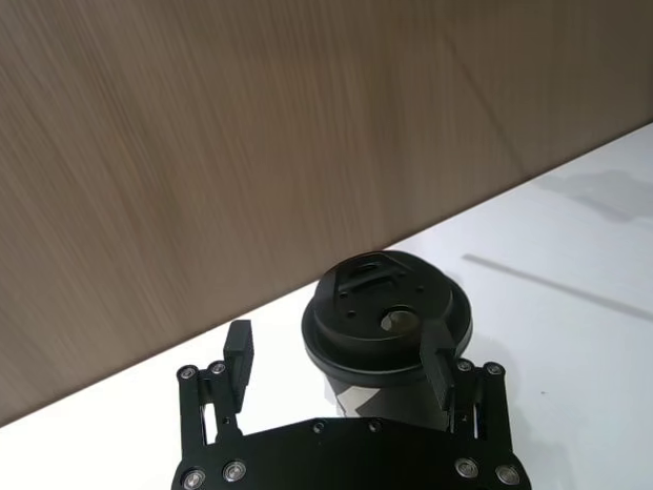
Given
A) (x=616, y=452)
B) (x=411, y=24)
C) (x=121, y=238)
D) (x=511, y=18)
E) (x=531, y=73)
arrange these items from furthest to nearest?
(x=531, y=73), (x=511, y=18), (x=411, y=24), (x=121, y=238), (x=616, y=452)

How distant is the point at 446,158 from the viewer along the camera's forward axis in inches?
17.65

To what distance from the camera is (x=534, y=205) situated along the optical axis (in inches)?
17.94

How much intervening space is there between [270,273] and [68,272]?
169 millimetres

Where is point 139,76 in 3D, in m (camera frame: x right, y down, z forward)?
(-0.132, -0.119, 0.290)

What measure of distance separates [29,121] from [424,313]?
27.9 cm

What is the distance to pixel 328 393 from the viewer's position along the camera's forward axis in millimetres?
302

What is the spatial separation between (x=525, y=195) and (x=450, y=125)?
12.9cm

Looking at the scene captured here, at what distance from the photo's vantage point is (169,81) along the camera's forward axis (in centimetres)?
30.0

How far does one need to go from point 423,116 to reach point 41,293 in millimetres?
371

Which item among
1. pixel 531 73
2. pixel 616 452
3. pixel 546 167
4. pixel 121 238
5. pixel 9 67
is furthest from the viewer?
pixel 546 167

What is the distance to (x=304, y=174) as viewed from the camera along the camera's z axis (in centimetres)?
37.8

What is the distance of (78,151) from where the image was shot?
29.0cm

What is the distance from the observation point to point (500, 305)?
13.06 inches

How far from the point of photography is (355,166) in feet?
1.31

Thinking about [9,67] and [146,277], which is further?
[146,277]

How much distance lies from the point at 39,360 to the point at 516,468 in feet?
1.19

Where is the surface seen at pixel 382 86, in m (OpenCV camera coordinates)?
(0.051, -0.145, 0.381)

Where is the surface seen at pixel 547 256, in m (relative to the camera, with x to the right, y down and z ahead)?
(0.201, 0.010, 0.377)

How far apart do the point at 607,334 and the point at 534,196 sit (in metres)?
0.23

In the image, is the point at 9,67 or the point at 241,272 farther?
the point at 241,272

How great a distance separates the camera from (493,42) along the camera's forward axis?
41.8cm

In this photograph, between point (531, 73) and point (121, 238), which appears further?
point (531, 73)
